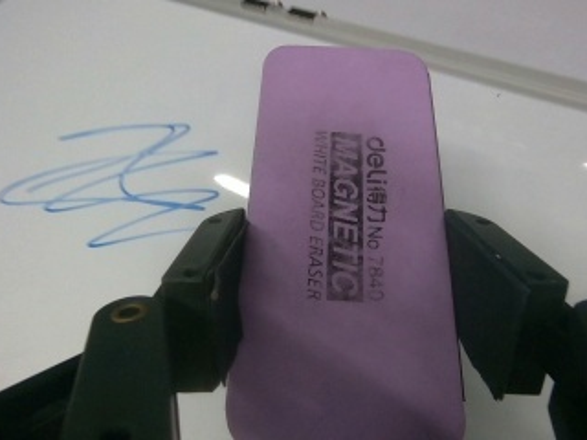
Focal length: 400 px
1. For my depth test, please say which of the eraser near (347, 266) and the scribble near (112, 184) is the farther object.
Farther: the scribble
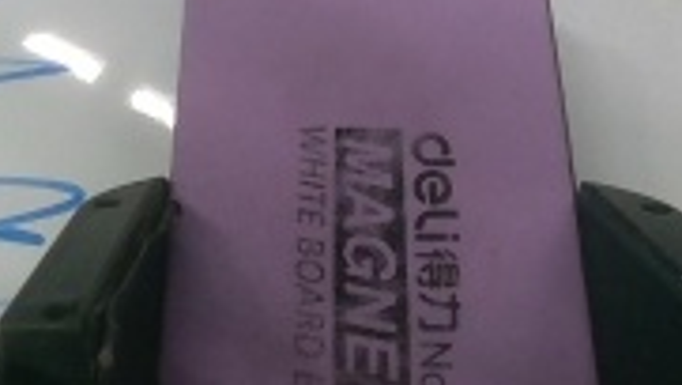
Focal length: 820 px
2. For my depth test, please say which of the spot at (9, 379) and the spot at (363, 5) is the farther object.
Farther: the spot at (363, 5)
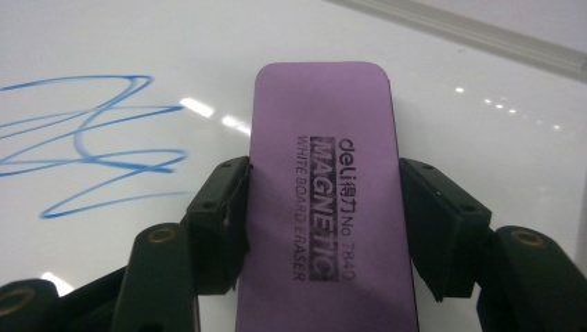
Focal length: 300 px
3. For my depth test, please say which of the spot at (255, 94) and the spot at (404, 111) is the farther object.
Farther: the spot at (404, 111)
